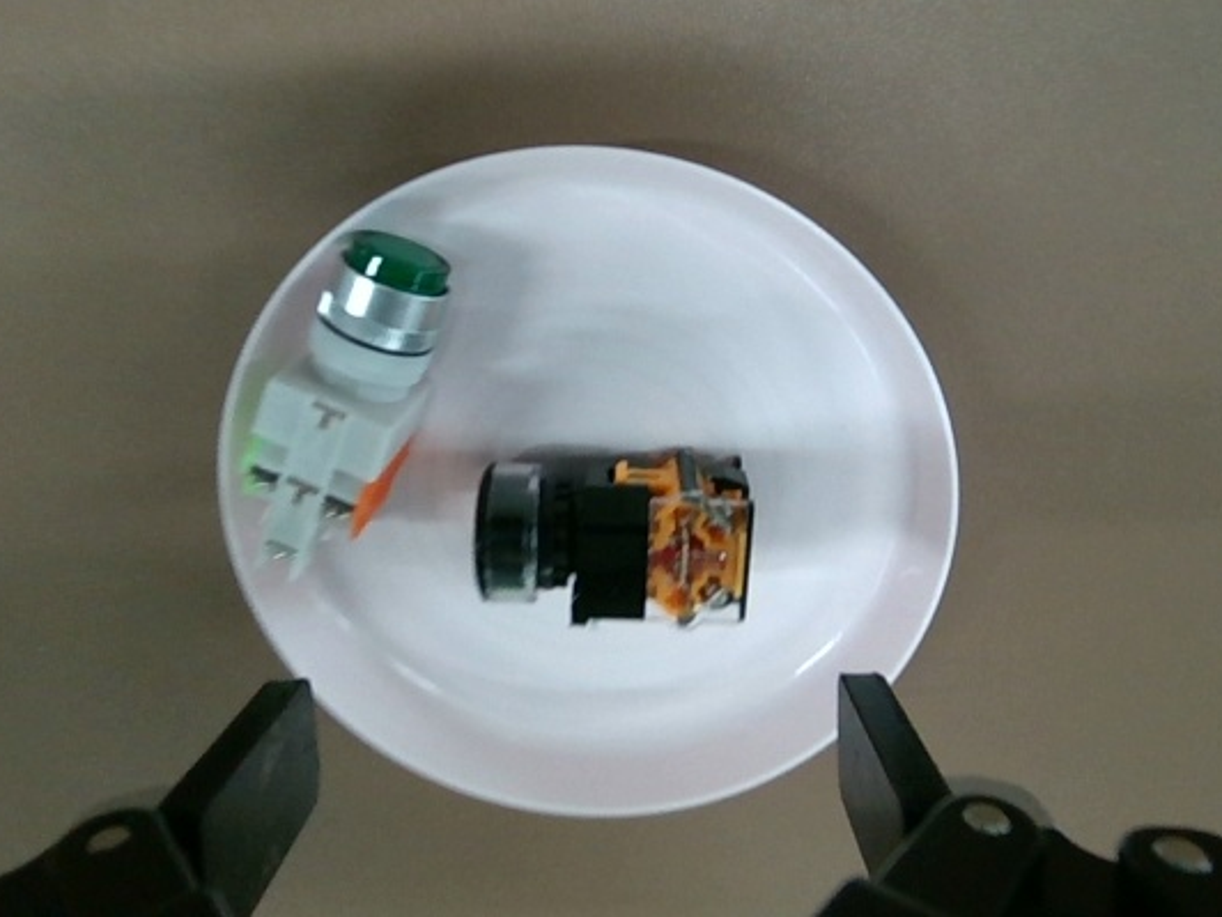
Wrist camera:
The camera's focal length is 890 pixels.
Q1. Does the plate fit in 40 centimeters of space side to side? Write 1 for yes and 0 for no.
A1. 1

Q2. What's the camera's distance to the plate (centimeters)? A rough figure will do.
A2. Approximately 22 centimeters.

